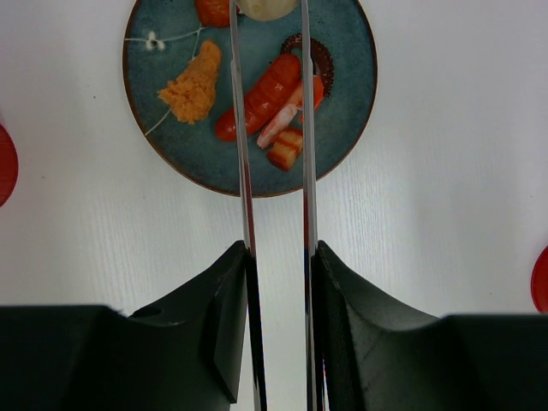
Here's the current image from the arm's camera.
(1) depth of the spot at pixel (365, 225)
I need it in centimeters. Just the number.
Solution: 33.1
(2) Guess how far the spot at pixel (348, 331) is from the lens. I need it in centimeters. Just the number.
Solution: 7.6
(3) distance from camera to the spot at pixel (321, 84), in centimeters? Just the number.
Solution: 28.0
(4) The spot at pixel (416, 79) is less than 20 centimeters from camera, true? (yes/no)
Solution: No
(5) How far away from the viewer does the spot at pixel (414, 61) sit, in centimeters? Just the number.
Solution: 31.8
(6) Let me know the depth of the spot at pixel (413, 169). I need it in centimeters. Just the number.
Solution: 33.1
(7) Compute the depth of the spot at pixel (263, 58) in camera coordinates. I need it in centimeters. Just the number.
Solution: 29.3
